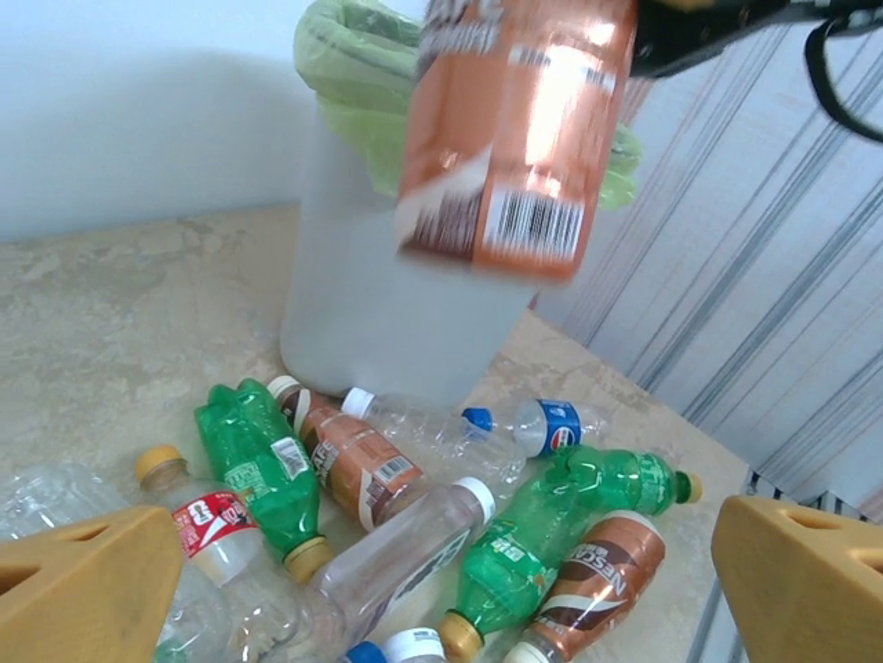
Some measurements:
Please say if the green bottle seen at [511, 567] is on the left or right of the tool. right
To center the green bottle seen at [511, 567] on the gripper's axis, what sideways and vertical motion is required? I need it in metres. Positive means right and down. [0.050, 0.244]
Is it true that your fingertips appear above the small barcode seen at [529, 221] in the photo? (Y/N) N
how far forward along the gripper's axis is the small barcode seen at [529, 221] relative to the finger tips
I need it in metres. 0.067
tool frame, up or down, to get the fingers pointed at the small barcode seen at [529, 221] up
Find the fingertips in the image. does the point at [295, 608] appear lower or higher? lower
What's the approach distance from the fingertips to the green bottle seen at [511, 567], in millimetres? 196
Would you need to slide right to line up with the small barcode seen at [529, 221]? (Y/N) Y
